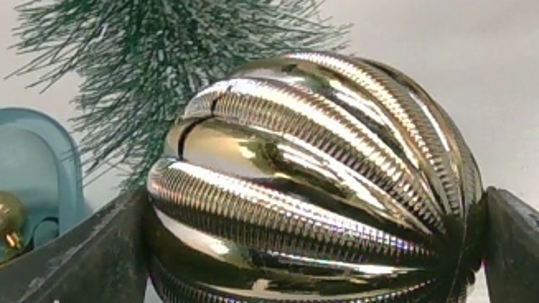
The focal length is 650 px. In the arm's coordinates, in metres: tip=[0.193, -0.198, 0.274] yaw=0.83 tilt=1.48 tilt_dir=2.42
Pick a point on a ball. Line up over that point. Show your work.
Ball: pixel (317, 191)
Going straight down, the gripper lands at: (320, 206)
Gap right in the image: about 0.006 m
Gap up in the image: about -0.011 m, after correcting for the viewing angle (in raw pixels, the point is above the landing spot)
Image right, in the arm's axes = (cos(yaw), sin(yaw)) = (cos(0.83), sin(0.83)) = (0.675, 0.738)
Image up, in the arm's axes = (-sin(yaw), cos(yaw)) = (-0.738, 0.675)
Move = gap right * image right + gap up * image up = 0.006 * (0.675, 0.738) + (-0.011) * (-0.738, 0.675) = (0.012, -0.003) m
New position = tip + move = (0.193, -0.198) + (0.012, -0.003) = (0.205, -0.201) m
Length of the move = sqrt(0.012^2 + (-0.003)^2) = 0.012 m
Lined up before moving (within 0.02 m)? 0.012 < 0.02, so yes
